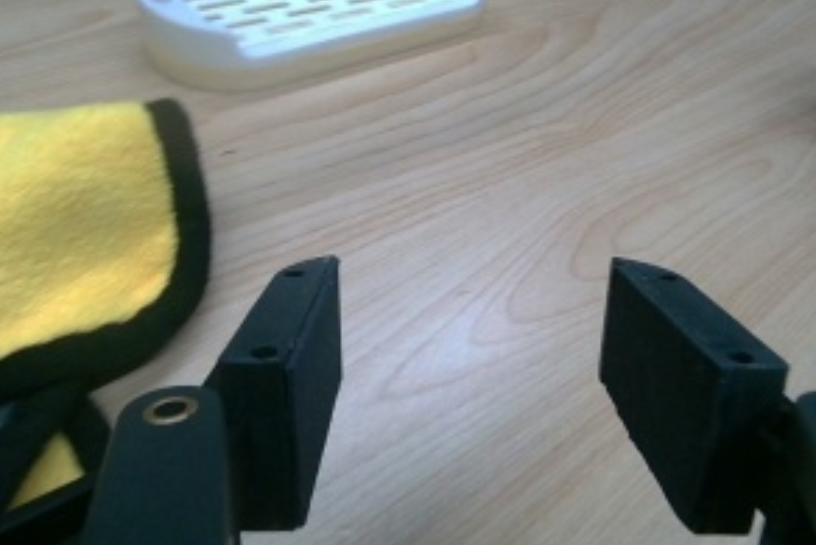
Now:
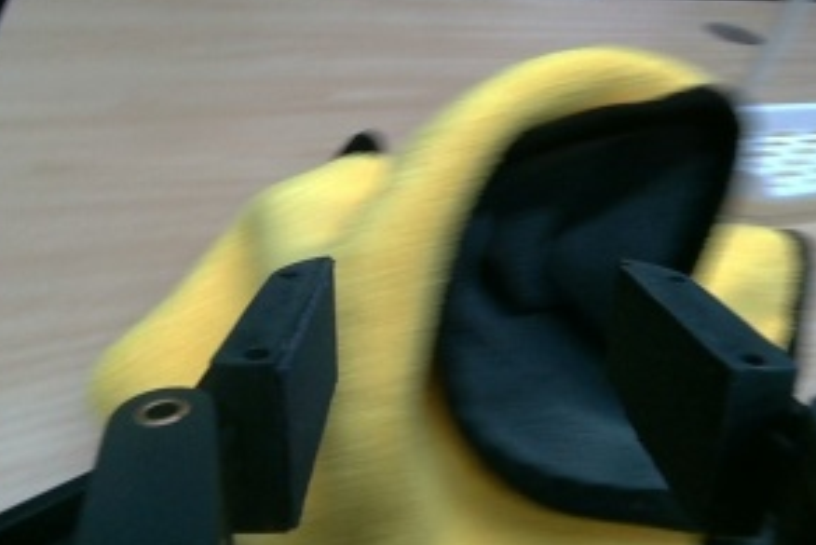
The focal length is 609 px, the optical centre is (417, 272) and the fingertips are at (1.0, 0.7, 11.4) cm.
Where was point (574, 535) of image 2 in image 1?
out of view
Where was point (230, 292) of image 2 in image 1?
out of view
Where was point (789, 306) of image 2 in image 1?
[166, 210]
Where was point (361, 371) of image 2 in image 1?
out of view
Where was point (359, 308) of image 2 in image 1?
out of view
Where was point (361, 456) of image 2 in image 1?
out of view
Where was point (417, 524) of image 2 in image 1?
out of view
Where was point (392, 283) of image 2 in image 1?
out of view
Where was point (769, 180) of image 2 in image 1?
[260, 37]
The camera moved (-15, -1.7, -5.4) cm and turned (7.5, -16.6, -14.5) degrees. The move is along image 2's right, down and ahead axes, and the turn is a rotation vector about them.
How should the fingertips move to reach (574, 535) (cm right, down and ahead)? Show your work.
Same point in image 1: out of view, so can't triangulate
Depth by eye ≈ 16.0 cm
Right of the camera = (x - centre x) · depth / focal length = (574 - 417) · 16.0 / 609 = 4.1 cm
Down from the camera = (y - centre y) · depth / focal length = (535 - 272) · 16.0 / 609 = 6.9 cm
Offset = (right, down, depth) - fingertips = (4.1, 6.9, 16.0) - (1.0, 0.7, 11.4) = (3.1, 6.2, 4.6) cm
Between the fingers? no
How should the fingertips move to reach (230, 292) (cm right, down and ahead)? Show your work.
Same point in image 1: out of view, so can't triangulate
Depth by eye ≈ 19.4 cm
Right of the camera = (x - centre x) · depth / focal length = (230 - 417) · 19.4 / 609 = -6.0 cm
Down from the camera = (y - centre y) · depth / focal length = (292 - 272) · 19.4 / 609 = 0.6 cm
Offset = (right, down, depth) - fingertips = (-6.0, 0.6, 19.4) - (1.0, 0.7, 11.4) = (-7.0, -0.1, 8.0) cm
Between the fingers? no
